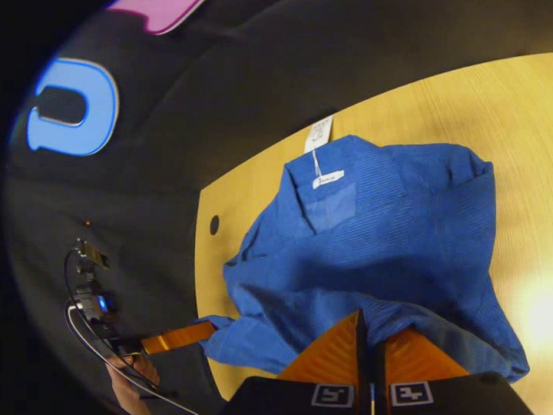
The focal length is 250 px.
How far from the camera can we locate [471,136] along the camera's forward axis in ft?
0.697

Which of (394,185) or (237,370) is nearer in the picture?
(394,185)

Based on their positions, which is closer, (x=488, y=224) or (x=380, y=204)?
(x=488, y=224)

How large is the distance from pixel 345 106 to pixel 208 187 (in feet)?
1.656

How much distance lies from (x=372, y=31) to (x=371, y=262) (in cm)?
32.4

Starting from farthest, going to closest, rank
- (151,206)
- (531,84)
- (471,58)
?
1. (151,206)
2. (471,58)
3. (531,84)

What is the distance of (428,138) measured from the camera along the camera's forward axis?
10.26 inches

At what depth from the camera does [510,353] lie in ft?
0.358

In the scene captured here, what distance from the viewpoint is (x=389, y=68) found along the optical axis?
0.273 m

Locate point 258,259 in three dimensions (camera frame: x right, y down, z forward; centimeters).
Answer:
(-3.6, 10.3, 43.2)

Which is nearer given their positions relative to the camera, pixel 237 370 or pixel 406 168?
pixel 406 168

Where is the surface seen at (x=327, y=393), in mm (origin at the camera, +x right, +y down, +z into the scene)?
(10, 69, 58)

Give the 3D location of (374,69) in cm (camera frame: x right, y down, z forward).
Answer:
(12.0, -22.8, 28.1)

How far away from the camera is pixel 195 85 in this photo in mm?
325

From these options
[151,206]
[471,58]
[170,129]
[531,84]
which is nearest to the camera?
[531,84]

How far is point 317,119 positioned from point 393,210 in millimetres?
264

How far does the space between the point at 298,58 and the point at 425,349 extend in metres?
0.361

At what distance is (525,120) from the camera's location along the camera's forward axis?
156 millimetres

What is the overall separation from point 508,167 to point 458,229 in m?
0.103

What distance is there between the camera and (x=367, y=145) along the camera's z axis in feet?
1.028

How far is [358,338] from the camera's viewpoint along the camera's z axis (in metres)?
0.101

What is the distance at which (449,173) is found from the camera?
0.218m

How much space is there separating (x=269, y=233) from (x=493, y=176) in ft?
1.226
